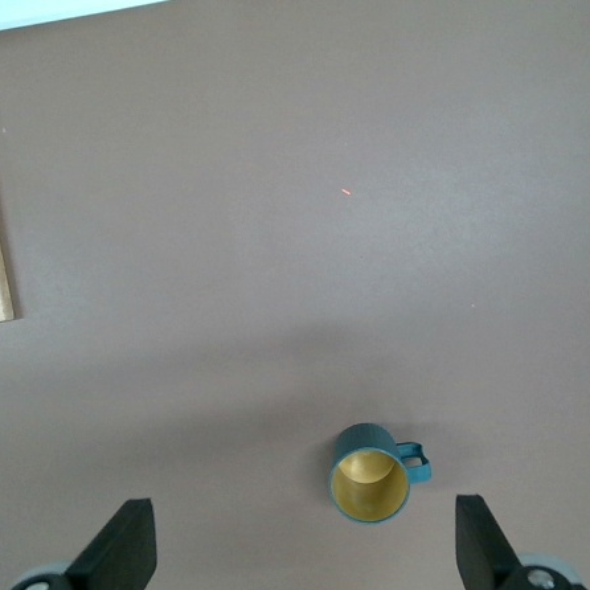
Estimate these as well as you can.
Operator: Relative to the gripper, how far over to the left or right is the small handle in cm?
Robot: right by 9.9 centimetres
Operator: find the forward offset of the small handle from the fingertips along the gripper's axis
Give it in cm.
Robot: 40.8 centimetres
